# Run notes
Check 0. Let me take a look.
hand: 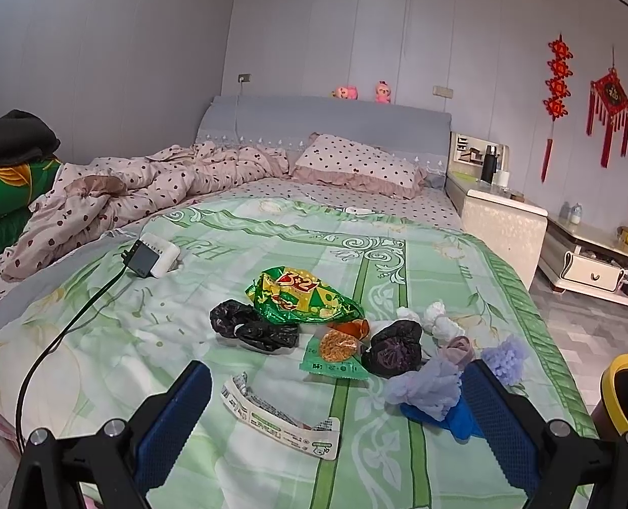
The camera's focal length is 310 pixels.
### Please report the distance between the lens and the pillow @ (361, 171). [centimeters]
175.2cm

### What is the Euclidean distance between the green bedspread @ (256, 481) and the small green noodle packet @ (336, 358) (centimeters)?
17.9cm

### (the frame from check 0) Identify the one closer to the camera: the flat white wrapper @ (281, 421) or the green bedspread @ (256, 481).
the green bedspread

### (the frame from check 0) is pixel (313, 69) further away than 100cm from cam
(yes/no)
yes

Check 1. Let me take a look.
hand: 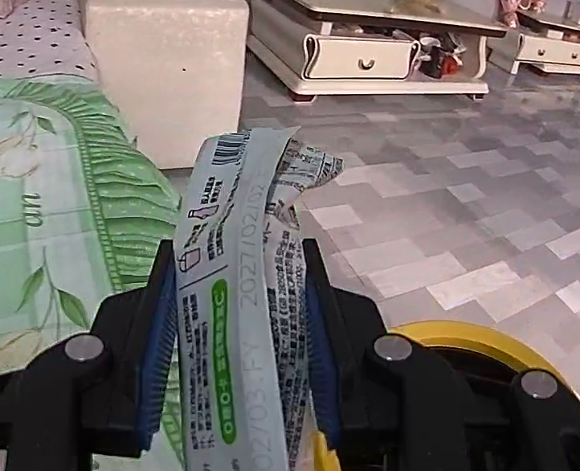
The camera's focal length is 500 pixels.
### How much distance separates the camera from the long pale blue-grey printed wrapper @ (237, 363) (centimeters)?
9.5cm

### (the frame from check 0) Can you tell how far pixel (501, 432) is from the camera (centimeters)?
6.8cm

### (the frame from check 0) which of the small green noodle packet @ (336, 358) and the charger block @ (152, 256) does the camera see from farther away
the charger block

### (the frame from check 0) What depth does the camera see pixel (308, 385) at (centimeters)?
33.3cm

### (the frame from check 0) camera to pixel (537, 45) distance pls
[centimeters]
163.6cm

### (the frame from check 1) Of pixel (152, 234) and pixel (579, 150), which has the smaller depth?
pixel (152, 234)

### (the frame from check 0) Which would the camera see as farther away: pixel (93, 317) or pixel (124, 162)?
pixel (124, 162)

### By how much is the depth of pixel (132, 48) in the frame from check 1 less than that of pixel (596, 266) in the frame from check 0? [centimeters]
33.4cm

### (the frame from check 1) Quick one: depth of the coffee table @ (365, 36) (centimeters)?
210.3cm

